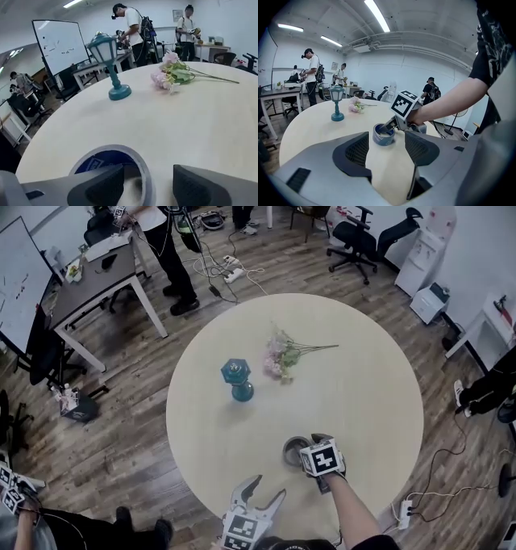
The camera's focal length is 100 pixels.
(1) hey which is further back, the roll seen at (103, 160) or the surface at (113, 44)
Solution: The surface at (113, 44).
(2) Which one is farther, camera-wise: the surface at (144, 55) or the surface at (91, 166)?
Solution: The surface at (144, 55).
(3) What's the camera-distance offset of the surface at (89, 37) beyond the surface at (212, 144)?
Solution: Roughly 397.4 centimetres.
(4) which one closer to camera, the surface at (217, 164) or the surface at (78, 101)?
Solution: The surface at (217, 164).
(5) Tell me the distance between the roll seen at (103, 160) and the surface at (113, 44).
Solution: Roughly 25.4 centimetres.
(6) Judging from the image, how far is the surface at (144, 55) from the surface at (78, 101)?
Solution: Roughly 140.9 centimetres.
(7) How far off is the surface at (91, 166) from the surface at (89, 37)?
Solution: Roughly 527.5 centimetres.
